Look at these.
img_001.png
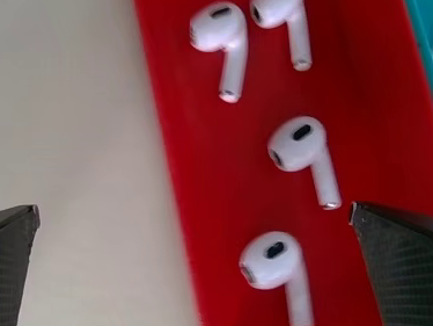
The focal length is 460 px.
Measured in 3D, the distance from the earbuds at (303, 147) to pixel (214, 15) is 2.4 inches.
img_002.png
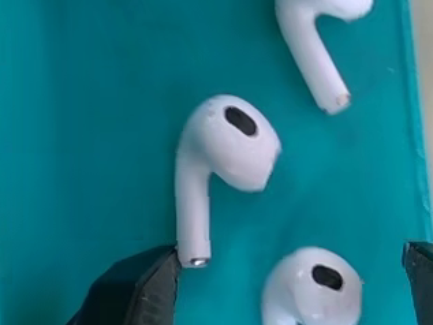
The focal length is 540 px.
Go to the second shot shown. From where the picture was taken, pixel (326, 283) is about 4.0 inches away.
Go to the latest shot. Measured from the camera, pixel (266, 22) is 4.6 inches away.
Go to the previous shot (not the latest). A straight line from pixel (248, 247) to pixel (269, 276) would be 0.5 inches long.
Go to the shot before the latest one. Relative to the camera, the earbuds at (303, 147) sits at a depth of 6.9 inches.
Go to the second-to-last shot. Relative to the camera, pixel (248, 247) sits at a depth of 6.4 inches.
